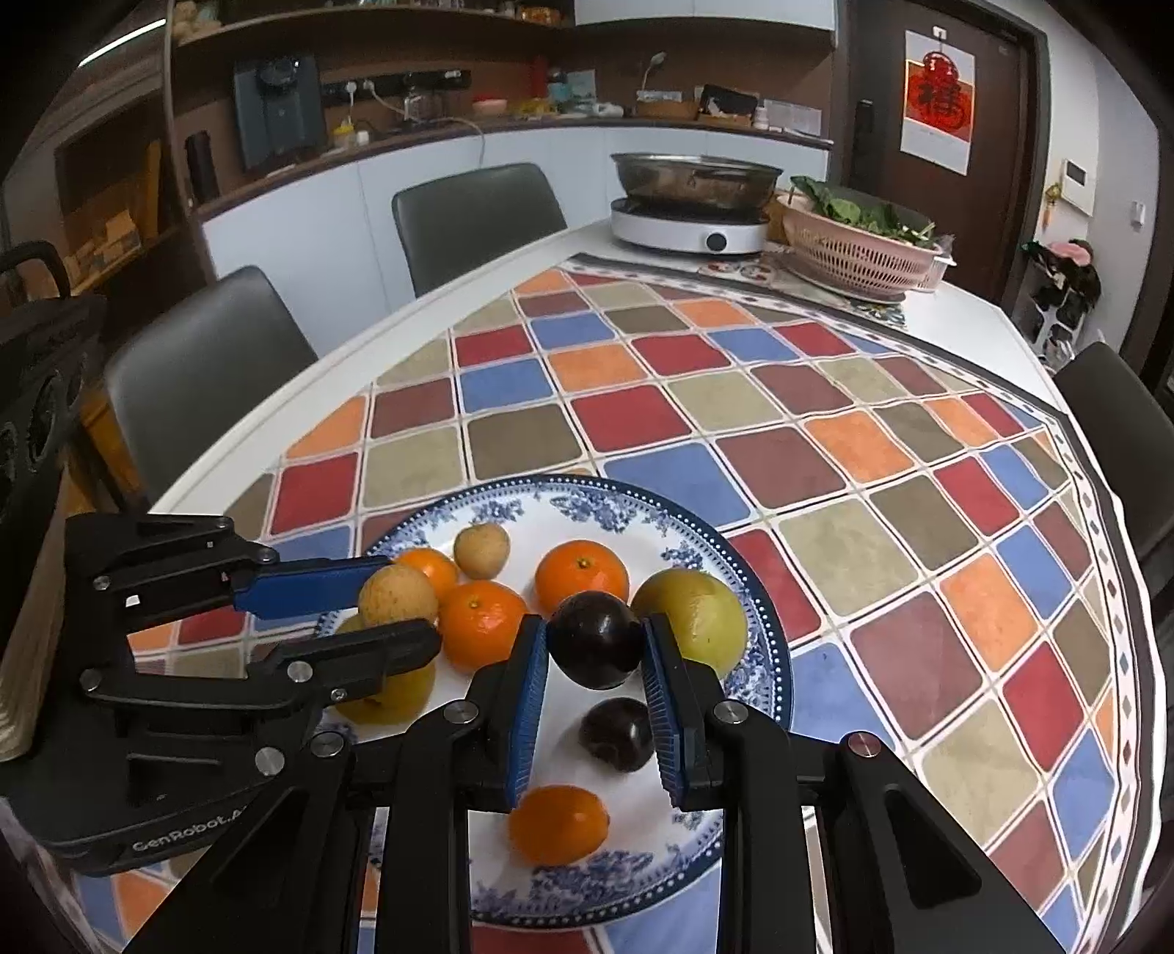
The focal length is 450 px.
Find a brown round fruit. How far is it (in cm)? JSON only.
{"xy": [483, 548], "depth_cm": 20.6}
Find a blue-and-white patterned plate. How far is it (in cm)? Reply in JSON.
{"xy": [654, 853], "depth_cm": 12.5}
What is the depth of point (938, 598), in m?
0.197
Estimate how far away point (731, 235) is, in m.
0.513
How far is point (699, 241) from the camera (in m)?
0.520
